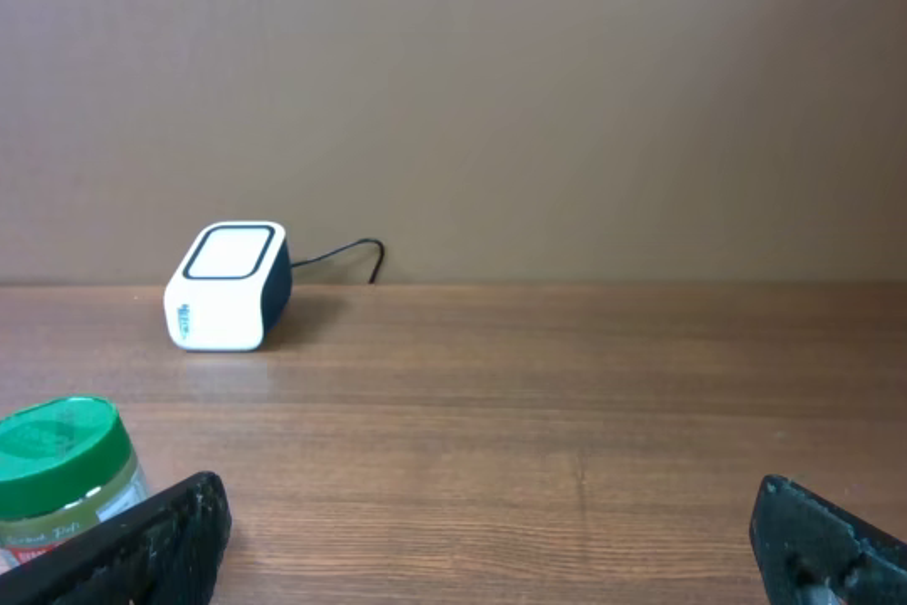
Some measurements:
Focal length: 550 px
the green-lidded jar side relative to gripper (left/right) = left
